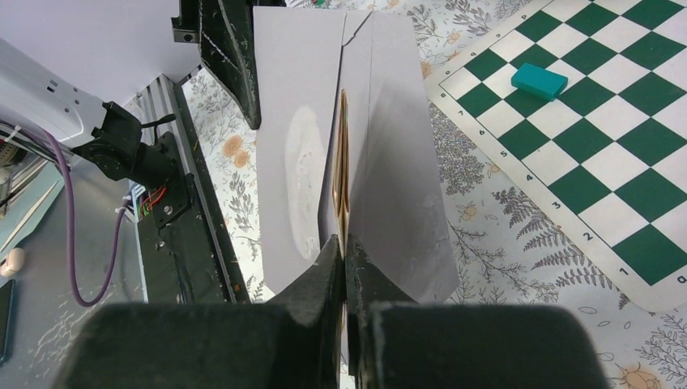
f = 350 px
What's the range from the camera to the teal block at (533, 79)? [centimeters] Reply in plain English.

The teal block at (533, 79) appears at a camera distance of 37.2 centimeters.

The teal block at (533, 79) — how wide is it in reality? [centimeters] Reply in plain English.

The breadth of the teal block at (533, 79) is about 3.0 centimeters.

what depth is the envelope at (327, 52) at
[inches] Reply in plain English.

The envelope at (327, 52) is at a depth of 6.7 inches.

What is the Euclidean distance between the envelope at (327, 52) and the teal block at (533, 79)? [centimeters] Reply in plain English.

Going straight from the envelope at (327, 52) to the teal block at (533, 79) covers 29.6 centimeters.

